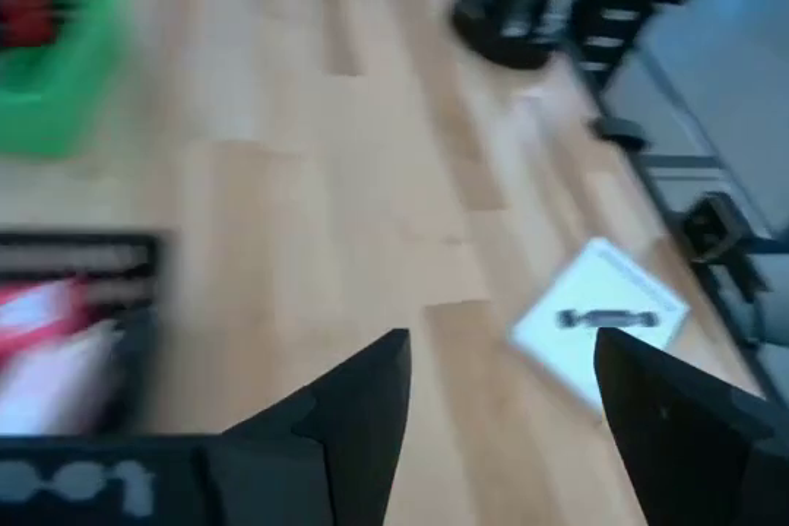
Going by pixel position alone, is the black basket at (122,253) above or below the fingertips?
In the picture, the black basket at (122,253) is above the fingertips.
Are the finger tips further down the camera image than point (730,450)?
No.
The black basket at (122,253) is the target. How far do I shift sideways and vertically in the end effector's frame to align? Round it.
Left by 8 inches, down by 1 inch.
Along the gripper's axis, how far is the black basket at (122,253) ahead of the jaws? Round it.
6 inches.
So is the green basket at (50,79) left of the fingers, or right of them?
Left.
